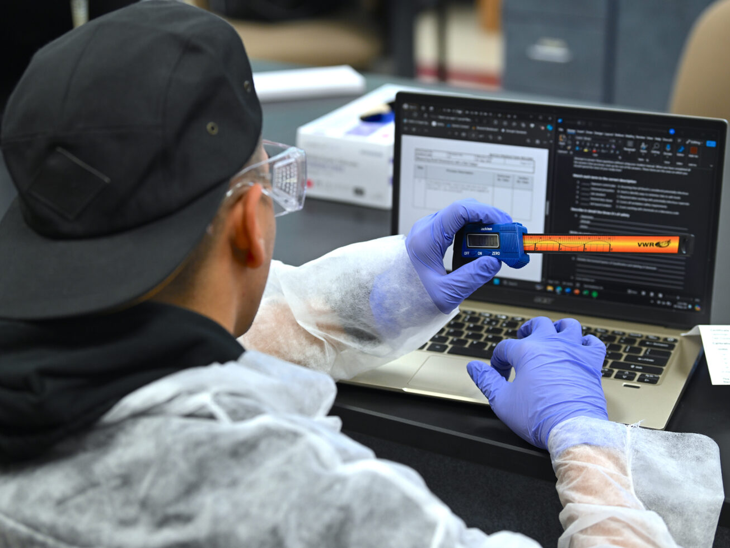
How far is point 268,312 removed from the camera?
3.32 feet

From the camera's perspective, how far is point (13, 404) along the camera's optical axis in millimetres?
541

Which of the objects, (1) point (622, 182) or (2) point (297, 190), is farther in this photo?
(1) point (622, 182)

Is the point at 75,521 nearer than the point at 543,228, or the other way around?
the point at 75,521

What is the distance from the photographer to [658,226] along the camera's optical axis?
1021 millimetres

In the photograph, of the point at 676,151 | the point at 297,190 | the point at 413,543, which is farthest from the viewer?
the point at 676,151

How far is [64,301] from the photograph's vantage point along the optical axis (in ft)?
1.89

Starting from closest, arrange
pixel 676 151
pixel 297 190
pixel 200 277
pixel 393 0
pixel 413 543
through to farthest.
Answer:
pixel 413 543, pixel 200 277, pixel 297 190, pixel 676 151, pixel 393 0

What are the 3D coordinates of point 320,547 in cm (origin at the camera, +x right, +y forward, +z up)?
(-3, 53, -18)

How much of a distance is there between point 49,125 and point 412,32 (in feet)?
9.18

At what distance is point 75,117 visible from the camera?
590 mm

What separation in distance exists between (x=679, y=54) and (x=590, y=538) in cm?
254

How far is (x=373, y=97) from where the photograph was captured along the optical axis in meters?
1.65

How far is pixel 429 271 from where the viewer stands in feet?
3.09

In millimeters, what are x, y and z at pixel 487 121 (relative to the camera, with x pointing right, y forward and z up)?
(164, 1090, 202)

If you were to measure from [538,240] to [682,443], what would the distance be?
0.26m

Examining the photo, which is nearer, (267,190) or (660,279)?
(267,190)

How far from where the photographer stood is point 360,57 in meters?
3.10

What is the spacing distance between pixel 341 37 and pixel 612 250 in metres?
2.31

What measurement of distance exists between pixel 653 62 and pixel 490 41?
198 cm

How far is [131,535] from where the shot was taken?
1.75ft

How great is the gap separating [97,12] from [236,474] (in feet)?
6.06

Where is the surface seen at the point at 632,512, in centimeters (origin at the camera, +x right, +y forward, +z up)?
(24, 73, -21)
